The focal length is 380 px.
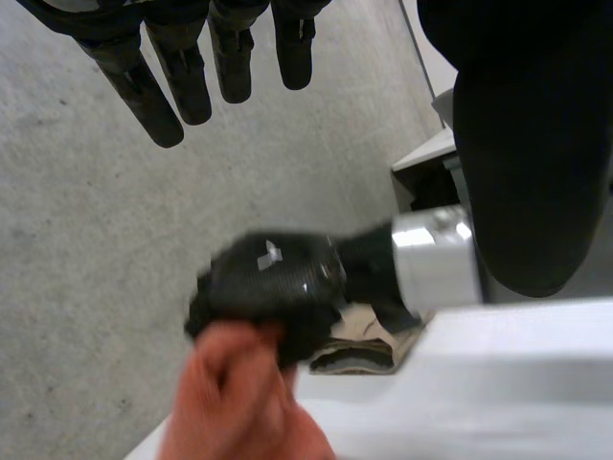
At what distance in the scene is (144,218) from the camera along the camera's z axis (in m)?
0.742

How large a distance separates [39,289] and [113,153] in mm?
279

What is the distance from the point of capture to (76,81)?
68.6 cm

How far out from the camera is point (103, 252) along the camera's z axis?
67.3 centimetres

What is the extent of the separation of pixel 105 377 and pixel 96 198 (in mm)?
313

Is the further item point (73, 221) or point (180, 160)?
point (180, 160)

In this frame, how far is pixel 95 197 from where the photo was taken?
2.225 feet

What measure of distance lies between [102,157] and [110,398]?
431 millimetres

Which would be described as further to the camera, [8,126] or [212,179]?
[212,179]

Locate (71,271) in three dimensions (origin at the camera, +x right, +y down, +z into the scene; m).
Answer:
(-0.396, 0.065, 0.626)

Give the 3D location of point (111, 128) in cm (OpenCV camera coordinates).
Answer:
(-37.8, -20.2, 72.1)

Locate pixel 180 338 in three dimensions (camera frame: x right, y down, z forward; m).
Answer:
(-0.255, 0.213, 0.754)

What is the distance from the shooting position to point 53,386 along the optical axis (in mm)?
577

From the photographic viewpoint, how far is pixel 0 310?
545 mm

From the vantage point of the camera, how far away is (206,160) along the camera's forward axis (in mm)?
883

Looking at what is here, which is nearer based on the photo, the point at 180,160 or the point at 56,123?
the point at 56,123

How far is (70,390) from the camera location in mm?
593

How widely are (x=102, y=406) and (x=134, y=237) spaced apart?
30.0 cm

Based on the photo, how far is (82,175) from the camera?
2.190 feet

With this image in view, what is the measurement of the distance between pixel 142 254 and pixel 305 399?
0.412m

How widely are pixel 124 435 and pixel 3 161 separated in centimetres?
49.1
